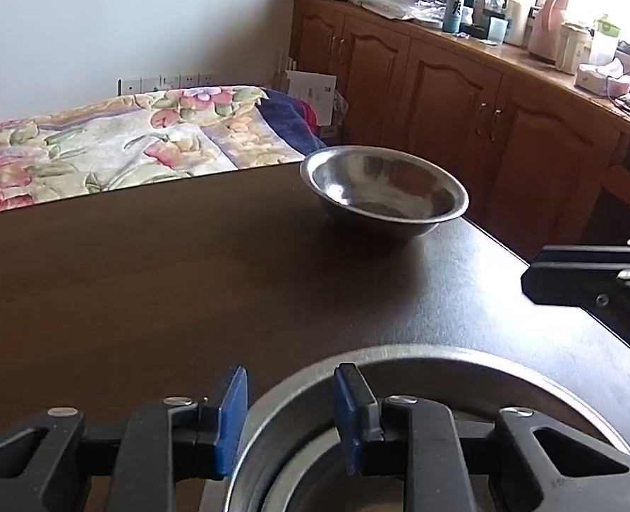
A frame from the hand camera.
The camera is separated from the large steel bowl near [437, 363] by 0.213 meters.
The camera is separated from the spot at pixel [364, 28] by 1.772 meters.
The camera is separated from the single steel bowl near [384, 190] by 0.459 meters.
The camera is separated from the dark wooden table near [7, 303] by 0.287 meters.
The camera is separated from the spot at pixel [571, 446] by 0.084 meters.
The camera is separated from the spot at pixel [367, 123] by 1.877 meters.
